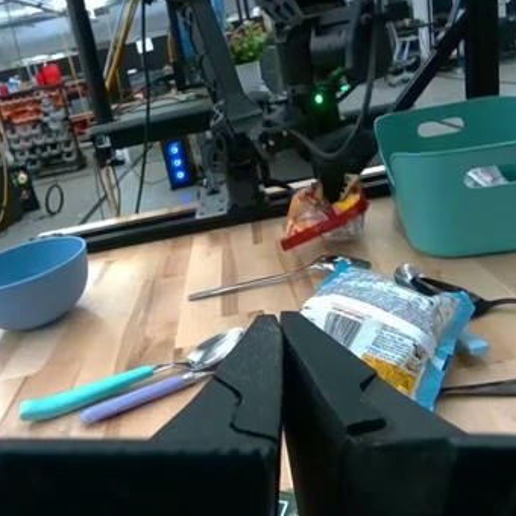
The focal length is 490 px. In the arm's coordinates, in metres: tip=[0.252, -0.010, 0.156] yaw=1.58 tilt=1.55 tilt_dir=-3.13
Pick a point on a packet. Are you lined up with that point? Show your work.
Packet: pixel (396, 327)
Where the gripper would land if lowered straight down: below the image
Error right in the image ≈ 0.076 m
Error up in the image ≈ 0.190 m
Image right, in the arm's axes = (cos(yaw), sin(yaw)) = (cos(1.58), sin(1.58)) = (-0.009, 1.000)
Image up, in the arm's axes = (-sin(yaw), cos(yaw)) = (-1.000, -0.009)
Move = error right · image right + error up · image up = 0.076 · (-0.009, 1.000) + 0.190 · (-1.000, -0.009) = (-0.191, 0.074) m
Goal = tip + move = (0.252, -0.010) + (-0.191, 0.074) = (0.061, 0.064) m
Length of the move = √((-0.191)² + 0.074²) = 0.205 m
Lined up (within 0.02 m)? 0.205 ≥ 0.02, so no
